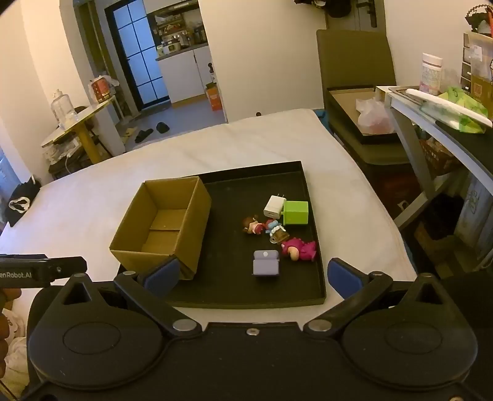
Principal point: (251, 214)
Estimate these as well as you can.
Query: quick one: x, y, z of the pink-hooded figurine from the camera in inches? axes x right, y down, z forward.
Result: 3.4, 3.3, 15.4
